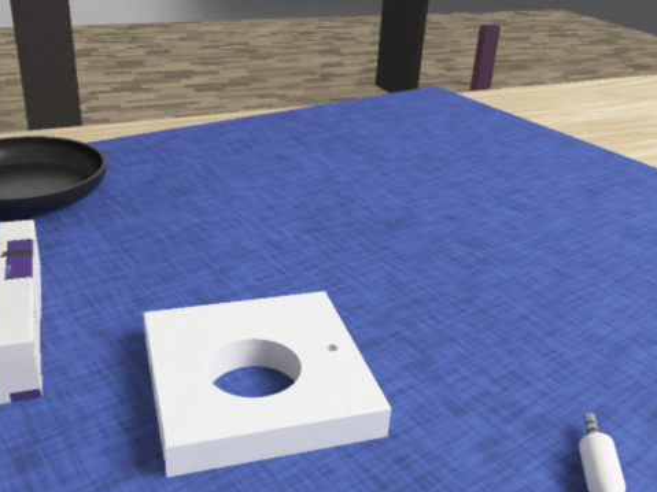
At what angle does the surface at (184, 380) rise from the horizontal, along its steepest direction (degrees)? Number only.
0

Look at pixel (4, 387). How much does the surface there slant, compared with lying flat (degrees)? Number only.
90

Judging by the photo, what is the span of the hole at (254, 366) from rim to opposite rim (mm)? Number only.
32

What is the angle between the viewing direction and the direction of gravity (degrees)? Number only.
62

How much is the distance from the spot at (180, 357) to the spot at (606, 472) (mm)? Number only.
138

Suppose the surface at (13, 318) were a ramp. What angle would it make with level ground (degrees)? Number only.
0

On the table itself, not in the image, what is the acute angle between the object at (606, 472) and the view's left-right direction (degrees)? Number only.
81

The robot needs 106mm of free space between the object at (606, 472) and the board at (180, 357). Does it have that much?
No.

